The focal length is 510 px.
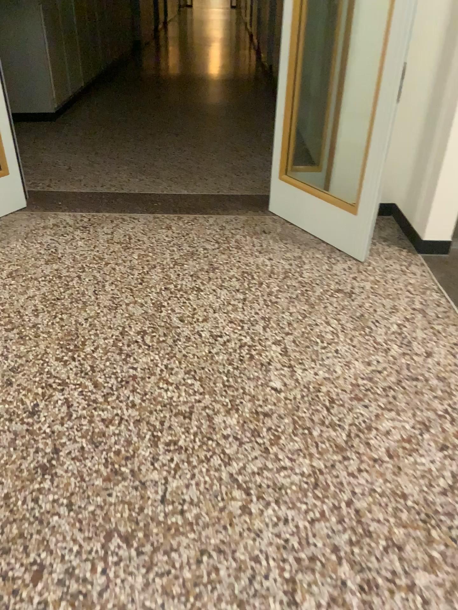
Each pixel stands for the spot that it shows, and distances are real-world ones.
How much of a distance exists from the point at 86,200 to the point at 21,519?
8.53 feet

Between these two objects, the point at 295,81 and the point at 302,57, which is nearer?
the point at 295,81

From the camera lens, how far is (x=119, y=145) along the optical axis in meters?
4.93

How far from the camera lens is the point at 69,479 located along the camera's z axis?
1688 millimetres

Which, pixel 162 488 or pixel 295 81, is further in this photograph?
pixel 295 81

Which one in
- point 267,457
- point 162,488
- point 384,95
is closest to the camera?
point 162,488

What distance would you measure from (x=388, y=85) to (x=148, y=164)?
248 centimetres

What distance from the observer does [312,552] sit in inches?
58.5

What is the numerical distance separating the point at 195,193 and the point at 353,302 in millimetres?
1677

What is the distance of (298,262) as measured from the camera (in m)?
2.99

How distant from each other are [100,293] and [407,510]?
177 cm

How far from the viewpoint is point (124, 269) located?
2.88m

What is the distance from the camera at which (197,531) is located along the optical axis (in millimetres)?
1544

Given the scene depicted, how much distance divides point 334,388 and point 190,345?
66cm

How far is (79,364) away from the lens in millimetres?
2172

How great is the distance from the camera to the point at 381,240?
3252 mm

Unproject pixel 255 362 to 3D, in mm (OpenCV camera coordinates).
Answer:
(119, 279, 2215)

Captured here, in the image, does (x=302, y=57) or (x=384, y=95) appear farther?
(x=302, y=57)

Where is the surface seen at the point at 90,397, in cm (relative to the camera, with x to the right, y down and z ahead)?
(-54, 39, 201)

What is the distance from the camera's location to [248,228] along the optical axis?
3375 mm

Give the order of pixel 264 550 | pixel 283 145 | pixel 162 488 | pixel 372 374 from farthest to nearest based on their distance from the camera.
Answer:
pixel 283 145 → pixel 372 374 → pixel 162 488 → pixel 264 550

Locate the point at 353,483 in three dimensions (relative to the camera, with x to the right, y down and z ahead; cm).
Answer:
(42, 62, 169)

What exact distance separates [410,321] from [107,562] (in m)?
1.74
